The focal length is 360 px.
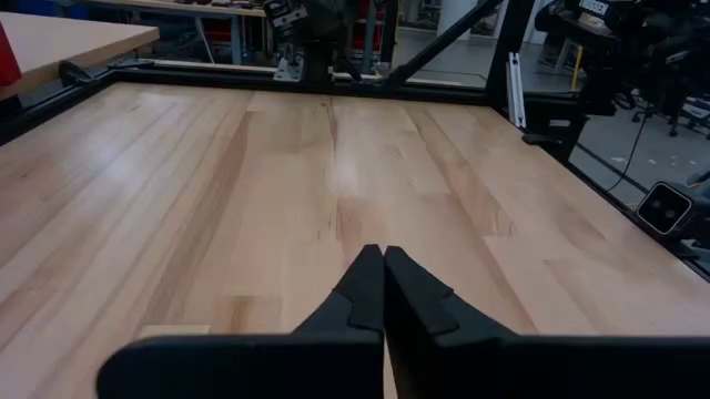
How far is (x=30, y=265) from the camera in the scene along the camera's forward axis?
263 millimetres

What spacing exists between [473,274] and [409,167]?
7.63 inches

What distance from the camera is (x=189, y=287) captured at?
261mm

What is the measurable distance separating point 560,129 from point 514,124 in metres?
0.206

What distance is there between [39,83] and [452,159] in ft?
2.210

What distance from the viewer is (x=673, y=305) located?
0.297 m

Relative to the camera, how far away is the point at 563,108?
76.5cm

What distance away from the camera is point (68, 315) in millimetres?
231

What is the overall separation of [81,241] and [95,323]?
0.095 meters

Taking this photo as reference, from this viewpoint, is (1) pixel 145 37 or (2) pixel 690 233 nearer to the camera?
(2) pixel 690 233

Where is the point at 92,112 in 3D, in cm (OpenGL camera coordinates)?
(-38.1, 13.0, -51.0)

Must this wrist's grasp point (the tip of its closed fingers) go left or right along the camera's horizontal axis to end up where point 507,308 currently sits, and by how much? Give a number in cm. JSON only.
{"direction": "right", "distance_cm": 10.6}

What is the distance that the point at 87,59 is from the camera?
70.4cm

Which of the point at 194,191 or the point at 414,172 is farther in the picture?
the point at 414,172

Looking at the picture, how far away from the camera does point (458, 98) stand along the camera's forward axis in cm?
74.0

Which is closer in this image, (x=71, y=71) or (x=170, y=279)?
(x=170, y=279)

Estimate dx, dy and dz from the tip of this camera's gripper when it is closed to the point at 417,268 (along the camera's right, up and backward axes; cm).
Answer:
(0.5, 0.3, 2.0)

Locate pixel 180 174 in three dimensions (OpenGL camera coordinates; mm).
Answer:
(-195, 31, -392)

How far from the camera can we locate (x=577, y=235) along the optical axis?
371 millimetres

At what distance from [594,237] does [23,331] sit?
1.565 feet

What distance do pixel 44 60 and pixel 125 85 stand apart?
0.483 ft

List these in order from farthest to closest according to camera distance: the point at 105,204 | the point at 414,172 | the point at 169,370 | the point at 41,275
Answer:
the point at 414,172 > the point at 105,204 > the point at 41,275 > the point at 169,370

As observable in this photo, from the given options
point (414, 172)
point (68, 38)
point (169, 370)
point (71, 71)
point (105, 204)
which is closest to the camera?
point (169, 370)

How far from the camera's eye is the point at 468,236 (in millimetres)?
350

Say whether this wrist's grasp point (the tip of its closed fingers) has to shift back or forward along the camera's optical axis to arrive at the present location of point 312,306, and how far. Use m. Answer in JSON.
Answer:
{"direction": "forward", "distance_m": 0.150}

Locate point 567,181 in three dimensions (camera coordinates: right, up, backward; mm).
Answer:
(282, 29, -480)

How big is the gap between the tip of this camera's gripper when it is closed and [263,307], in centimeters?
17.2
